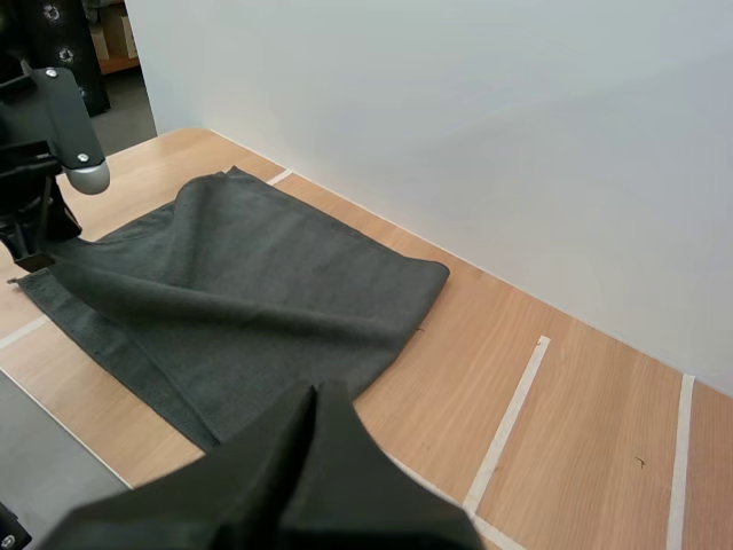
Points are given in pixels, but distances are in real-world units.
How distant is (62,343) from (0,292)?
104 mm

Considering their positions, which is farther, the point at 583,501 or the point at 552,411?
the point at 552,411

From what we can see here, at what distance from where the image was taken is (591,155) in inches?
17.60

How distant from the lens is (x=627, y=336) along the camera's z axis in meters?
0.540

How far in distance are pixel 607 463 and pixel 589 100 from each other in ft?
1.154

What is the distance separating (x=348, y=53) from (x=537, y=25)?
224mm

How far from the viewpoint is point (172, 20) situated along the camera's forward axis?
0.665m

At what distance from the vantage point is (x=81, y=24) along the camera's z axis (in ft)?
5.864

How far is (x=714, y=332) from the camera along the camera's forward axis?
0.479 metres

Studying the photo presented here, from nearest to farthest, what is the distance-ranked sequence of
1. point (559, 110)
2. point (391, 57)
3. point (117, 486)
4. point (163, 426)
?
point (117, 486)
point (163, 426)
point (559, 110)
point (391, 57)

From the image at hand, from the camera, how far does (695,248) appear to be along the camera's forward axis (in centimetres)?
44.1

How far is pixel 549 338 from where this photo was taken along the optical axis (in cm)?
53.4

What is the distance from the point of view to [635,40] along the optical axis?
37.6 cm

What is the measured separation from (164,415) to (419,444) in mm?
235

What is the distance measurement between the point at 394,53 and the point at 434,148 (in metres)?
0.117

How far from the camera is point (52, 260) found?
1.151 ft

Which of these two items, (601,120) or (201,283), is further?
(201,283)

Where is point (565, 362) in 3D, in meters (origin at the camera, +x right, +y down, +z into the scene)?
(0.224, 0.097, 0.511)

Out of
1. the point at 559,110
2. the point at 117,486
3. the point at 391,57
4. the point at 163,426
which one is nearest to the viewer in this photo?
the point at 117,486

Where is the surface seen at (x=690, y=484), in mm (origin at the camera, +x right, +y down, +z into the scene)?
(309, 199, 426)

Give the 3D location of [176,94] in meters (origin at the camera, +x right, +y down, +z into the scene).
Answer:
(-0.334, -0.317, 0.756)

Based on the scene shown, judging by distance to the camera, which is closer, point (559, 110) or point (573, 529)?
point (573, 529)

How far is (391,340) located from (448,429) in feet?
0.366
